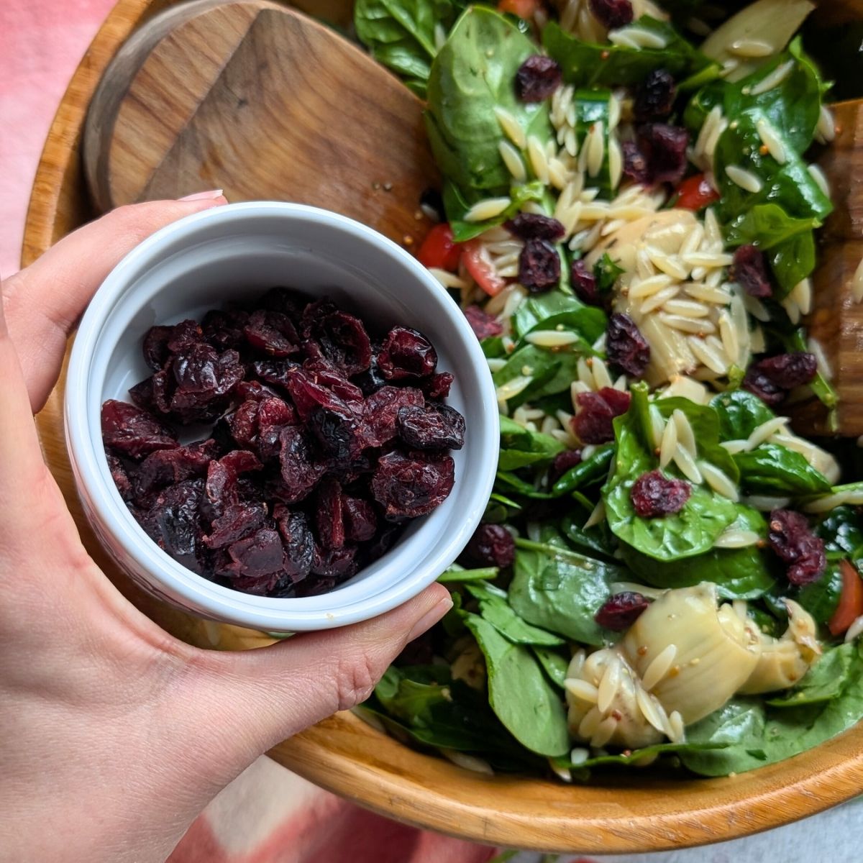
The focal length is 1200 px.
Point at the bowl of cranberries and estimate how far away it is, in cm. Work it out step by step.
Position in the image: (279, 419)
Edges: (106, 281), (454, 557)
Size in pixels = √((454 - 106)² + (557 - 281)²) = 444 px
Physical size ≈ 9.1 cm
Distance = focal length × physical size / size in pixels = 1200 × 9.1 / 444 = 24.6 cm
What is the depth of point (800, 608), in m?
0.31
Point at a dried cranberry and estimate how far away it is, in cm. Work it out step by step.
Position in the image: (411, 482)
Edges: (372, 491), (454, 474)
Size in pixels = √((454 - 372)² + (491 - 474)²) = 84 px
Physical size ≈ 1.7 cm
Distance = focal length × physical size / size in pixels = 1200 × 1.7 / 84 = 24.3 cm
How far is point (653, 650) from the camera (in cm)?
29.9
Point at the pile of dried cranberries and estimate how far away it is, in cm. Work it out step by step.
Position in the image: (283, 444)
Edges: (109, 462), (462, 423)
Size in pixels = √((462 - 109)² + (462 - 423)²) = 355 px
Physical size ≈ 7.2 cm
Distance = focal length × physical size / size in pixels = 1200 × 7.2 / 355 = 24.3 cm
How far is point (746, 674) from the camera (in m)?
0.29
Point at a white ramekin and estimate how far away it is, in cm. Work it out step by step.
Position in the image: (251, 270)
Edges: (154, 236), (431, 581)
Size in pixels = √((431 - 154)² + (581 - 236)²) = 442 px
Physical size ≈ 9.1 cm
Distance = focal length × physical size / size in pixels = 1200 × 9.1 / 442 = 24.7 cm
